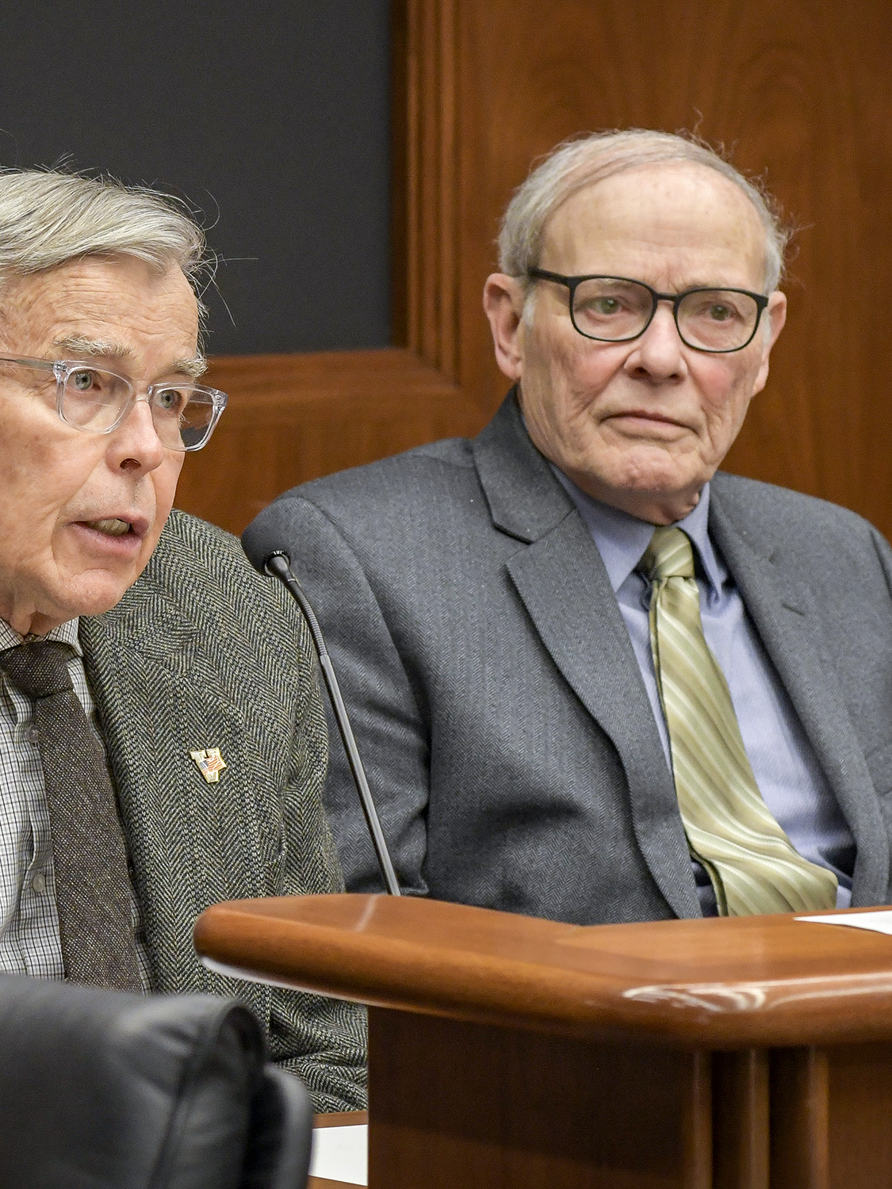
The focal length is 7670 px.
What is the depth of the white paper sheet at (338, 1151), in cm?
382.9
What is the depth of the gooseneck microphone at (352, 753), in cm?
402.1
